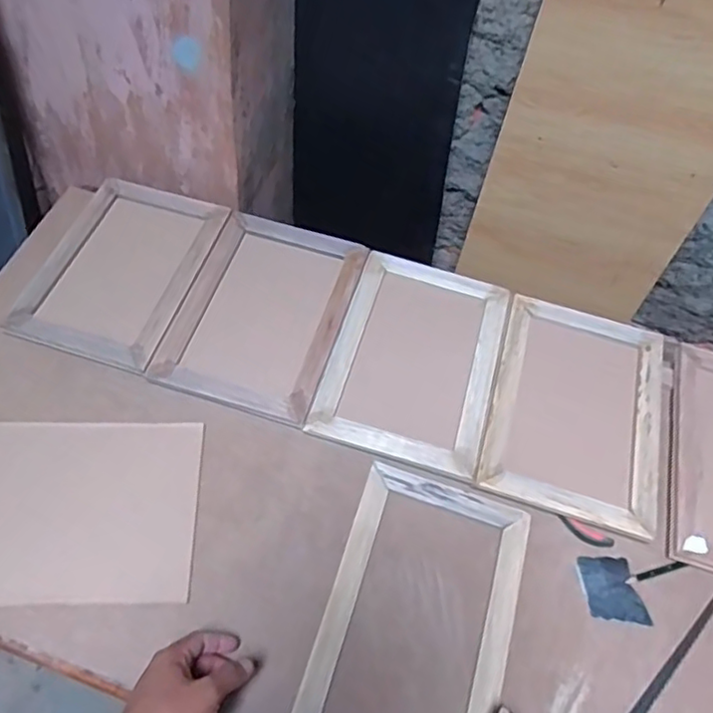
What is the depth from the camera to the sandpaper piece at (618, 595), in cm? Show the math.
Opposite edges: (578, 557), (652, 624)
True size across the line of sight ≈ 11.0 cm
Apparent size = sqrt((652 - 578)^2 + (624 - 557)^2) = 100 px
Focal length ≈ 630 px
Depth = focal length * true size / apparent size = 630 * 11.0 / 100 = 69.3 cm
